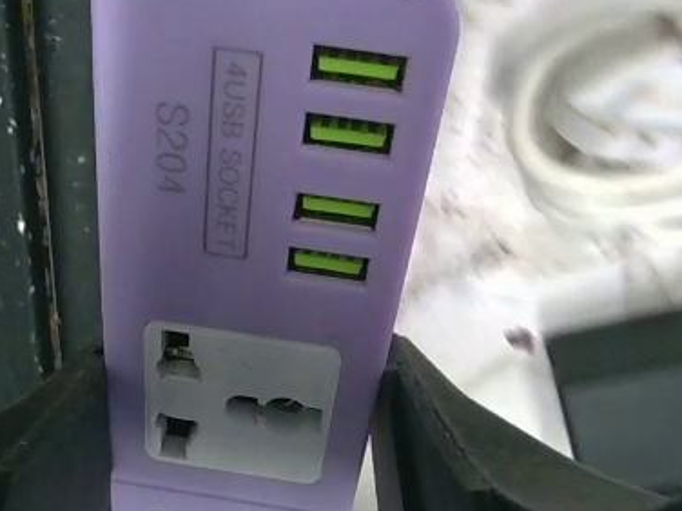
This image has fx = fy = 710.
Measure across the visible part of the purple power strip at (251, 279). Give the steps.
True span: about 4.8 cm
Edge pixels: (102, 260), (397, 298)
Span in pixels = sqrt((397 - 102)^2 + (298 - 260)^2) = 297 px
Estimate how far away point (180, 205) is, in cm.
10.7
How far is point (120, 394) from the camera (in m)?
0.129
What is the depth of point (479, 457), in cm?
8.2
